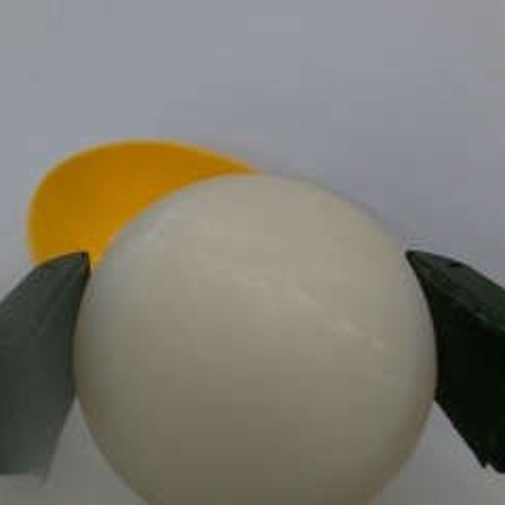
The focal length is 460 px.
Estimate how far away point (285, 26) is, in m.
0.247
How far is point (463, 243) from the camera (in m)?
0.187
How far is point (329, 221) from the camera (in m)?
0.077
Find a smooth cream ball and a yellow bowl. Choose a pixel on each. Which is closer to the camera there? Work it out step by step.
Smooth cream ball: pixel (253, 341), depth: about 6.7 cm
Yellow bowl: pixel (102, 186), depth: about 17.3 cm
Comparison: 6.7 < 17.3
Closer: smooth cream ball
